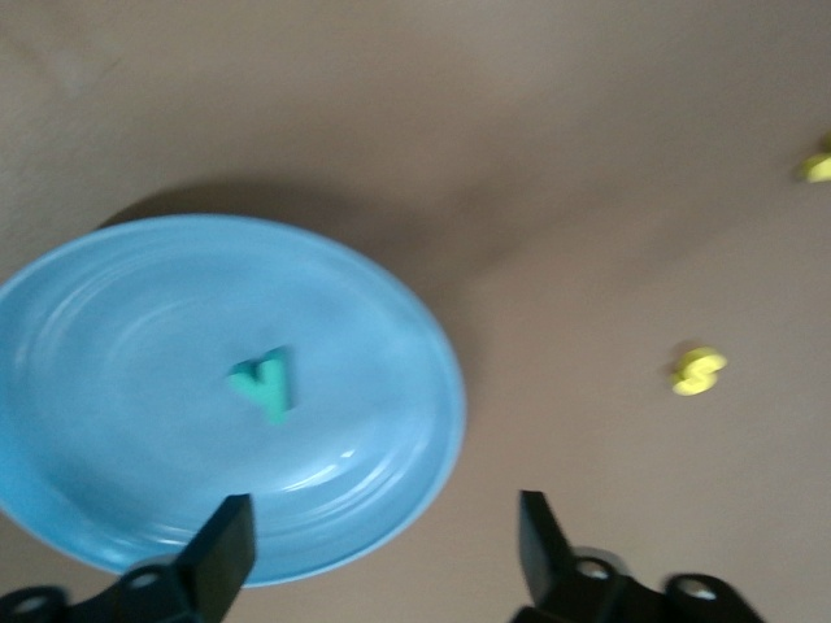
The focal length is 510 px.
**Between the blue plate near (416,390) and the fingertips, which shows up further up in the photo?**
In the photo, the blue plate near (416,390) appears further up.

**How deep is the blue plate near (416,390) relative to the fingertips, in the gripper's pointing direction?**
That'd be 2.8 inches.

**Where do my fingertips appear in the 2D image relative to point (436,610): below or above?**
The fingertips appear above point (436,610) in the 2D image.

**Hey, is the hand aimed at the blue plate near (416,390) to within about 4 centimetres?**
yep

